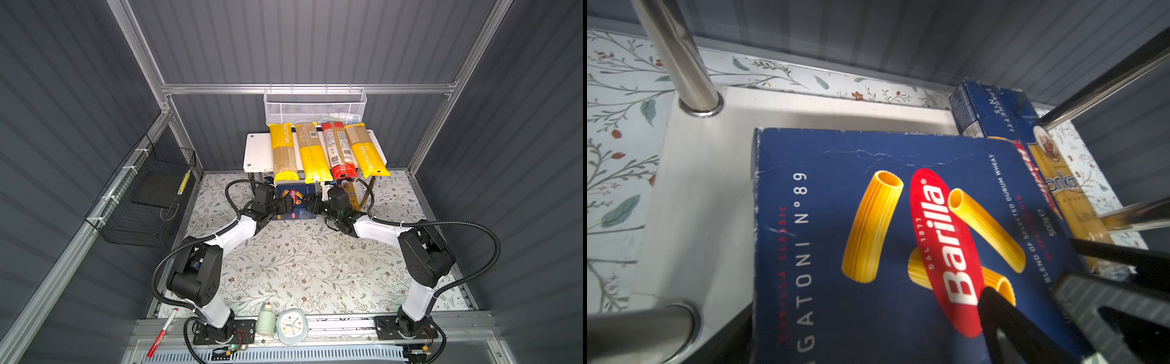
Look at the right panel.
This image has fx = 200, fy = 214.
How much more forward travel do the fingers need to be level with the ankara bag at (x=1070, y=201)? 150 mm.
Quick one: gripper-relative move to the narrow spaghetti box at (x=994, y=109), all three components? Right 144 mm, up 49 mm, forward 197 mm.
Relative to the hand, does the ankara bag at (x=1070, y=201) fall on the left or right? Right.
